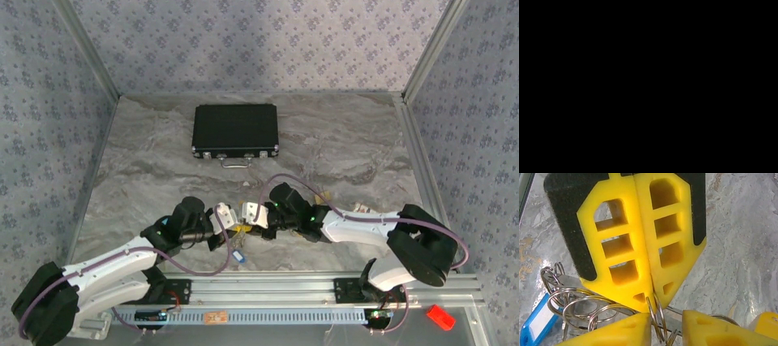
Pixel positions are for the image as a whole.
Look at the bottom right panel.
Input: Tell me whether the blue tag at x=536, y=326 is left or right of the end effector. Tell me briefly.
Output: Left for the blue tag at x=536, y=326.
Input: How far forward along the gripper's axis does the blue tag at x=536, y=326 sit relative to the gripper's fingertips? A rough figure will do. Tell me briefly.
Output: 5 cm from the fingertips.
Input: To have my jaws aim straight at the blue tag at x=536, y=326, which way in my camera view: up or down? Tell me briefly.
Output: Direction: down.
